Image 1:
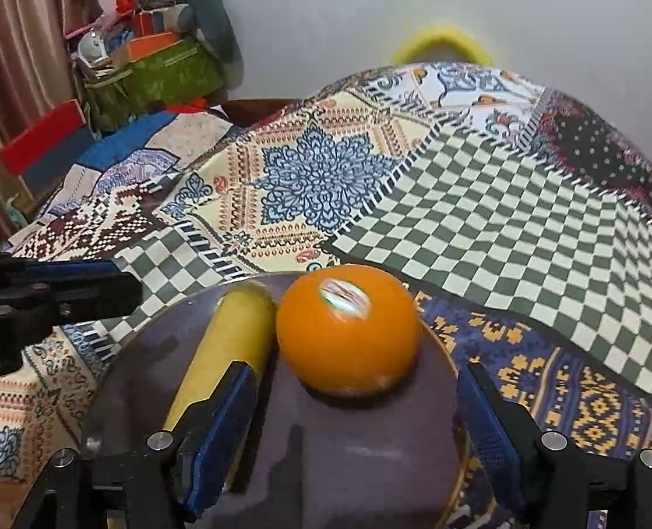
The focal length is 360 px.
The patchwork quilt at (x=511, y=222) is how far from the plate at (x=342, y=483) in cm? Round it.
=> 22 cm
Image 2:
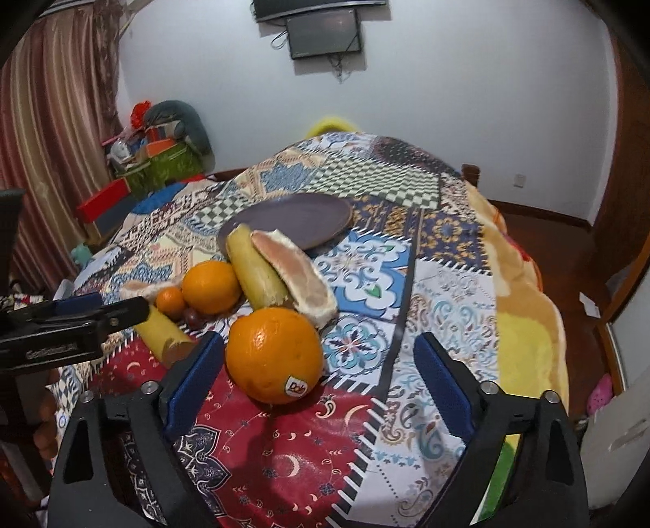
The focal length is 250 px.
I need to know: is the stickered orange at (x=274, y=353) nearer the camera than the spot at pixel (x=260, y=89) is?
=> Yep
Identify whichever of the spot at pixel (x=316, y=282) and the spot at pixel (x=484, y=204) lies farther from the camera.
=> The spot at pixel (x=484, y=204)
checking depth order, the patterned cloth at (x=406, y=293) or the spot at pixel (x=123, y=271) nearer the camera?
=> The patterned cloth at (x=406, y=293)
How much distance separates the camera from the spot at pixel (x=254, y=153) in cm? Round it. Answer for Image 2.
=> 154 cm
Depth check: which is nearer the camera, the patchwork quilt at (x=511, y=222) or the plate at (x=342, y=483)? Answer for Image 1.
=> The plate
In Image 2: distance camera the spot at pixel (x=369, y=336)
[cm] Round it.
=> 20 cm
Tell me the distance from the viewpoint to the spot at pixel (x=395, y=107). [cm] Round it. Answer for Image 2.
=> 115 cm
